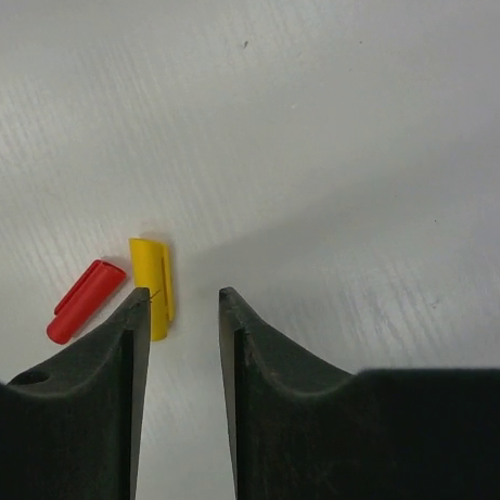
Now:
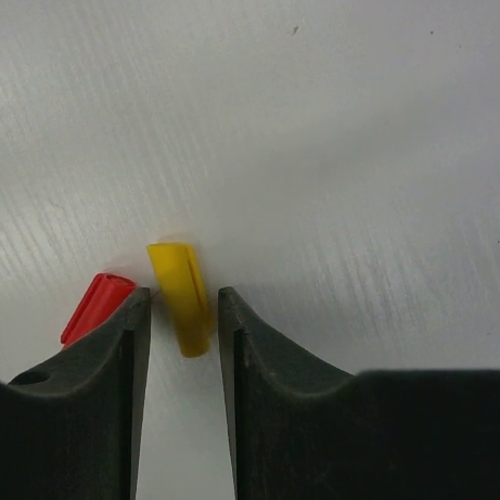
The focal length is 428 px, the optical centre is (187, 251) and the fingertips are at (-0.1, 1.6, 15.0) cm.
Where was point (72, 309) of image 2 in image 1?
[66, 287]
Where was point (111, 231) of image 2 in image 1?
[100, 223]
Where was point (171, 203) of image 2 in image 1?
[152, 202]
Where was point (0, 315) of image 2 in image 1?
[4, 290]
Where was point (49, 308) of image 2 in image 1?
[45, 284]
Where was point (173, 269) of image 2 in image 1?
[148, 261]
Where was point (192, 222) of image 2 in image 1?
[169, 220]
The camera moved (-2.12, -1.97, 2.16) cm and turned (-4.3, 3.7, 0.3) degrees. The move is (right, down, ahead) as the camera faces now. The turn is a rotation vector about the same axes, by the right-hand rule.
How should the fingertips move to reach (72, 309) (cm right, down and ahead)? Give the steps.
Match in image 1: (66, 287)
Lens distortion: small
Without the rotation = (66, 287) rotated by (4.3, -3.7, -0.3) degrees = (36, 256)
Disparity in y = 256 − 309 = -53 px
Pixels from centre = 256 − 251 = 5 px
Depth = (focal length × move down − pixels from centre × move ahead) / disparity = (428 × (-1.97) − 5 × 2.16) / (-53) = (-843.16 − 10.8) / (-53) = -853.96 / (-53) = 16.1 cm
Right of the camera = (x − centre x) × depth / focal length = (72 − 187) × 16.1 / 428 = -4.3 cm
Down from the camera = (y − centre y) × depth / focal length = (309 − 251) × 16.1 / 428 = 2.2 cm
Offset = (right, down, depth) − fingertips = (-4.3, 2.2, 16.1) − (-0.1, 1.6, 15.0) = (-4.2, 0.6, 1.1) cm
If I closed now, would that point be between the fingertips? maybe
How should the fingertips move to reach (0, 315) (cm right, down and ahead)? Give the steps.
Match in image 1: (4, 290)
Lens distortion: small
Without the rotation = (4, 290) rotated by (4.3, -3.7, -0.3) degrees = (-29, 260)
Disparity in y = 260 − 315 = -55 px
Pixels from centre = 260 − 251 = 9 px
Depth = (focal length × move down − pixels from centre × move ahead) / disparity = (428 × (-1.97) − 9 × 2.16) / (-55) = (-843.16 − 19.44) / (-55) = -862.6 / (-55) = 15.7 cm
Right of the camera = (x − centre x) × depth / focal length = (0 − 187) × 15.7 / 428 = -6.9 cm
Down from the camera = (y − centre y) × depth / focal length = (315 − 251) × 15.7 / 428 = 2.3 cm
Offset = (right, down, depth) − fingertips = (-6.9, 2.3, 15.7) − (-0.1, 1.6, 15.0) = (-6.8, 0.7, 0.7) cm
If I closed now, would that point be between the fingertips? no
